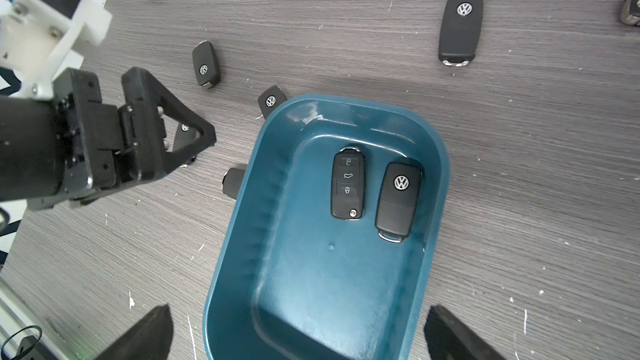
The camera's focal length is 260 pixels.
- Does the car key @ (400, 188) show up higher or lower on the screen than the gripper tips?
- higher
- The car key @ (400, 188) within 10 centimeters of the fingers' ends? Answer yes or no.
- no
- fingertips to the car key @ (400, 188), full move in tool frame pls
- right 8.2 centimeters / down 3.3 centimeters / forward 14.2 centimeters
